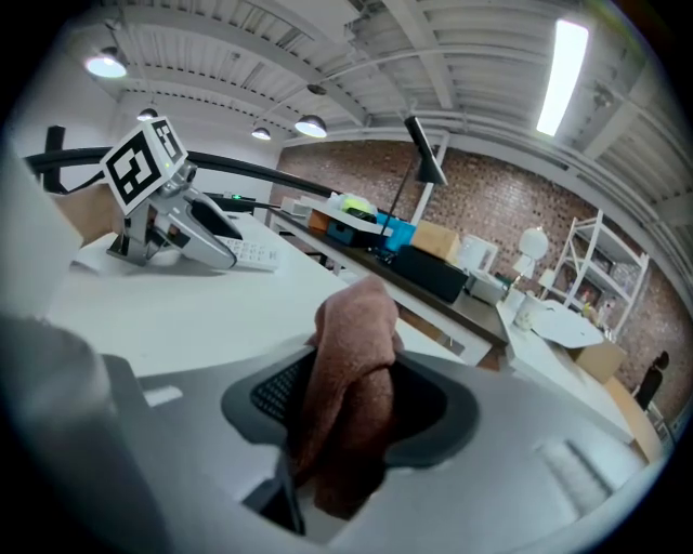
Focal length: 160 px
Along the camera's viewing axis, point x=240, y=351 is 10.8 centimeters out.
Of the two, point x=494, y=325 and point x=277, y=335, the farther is point x=494, y=325.
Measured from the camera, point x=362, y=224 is 51.7 centimeters away.
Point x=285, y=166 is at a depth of 494.9 centimeters.
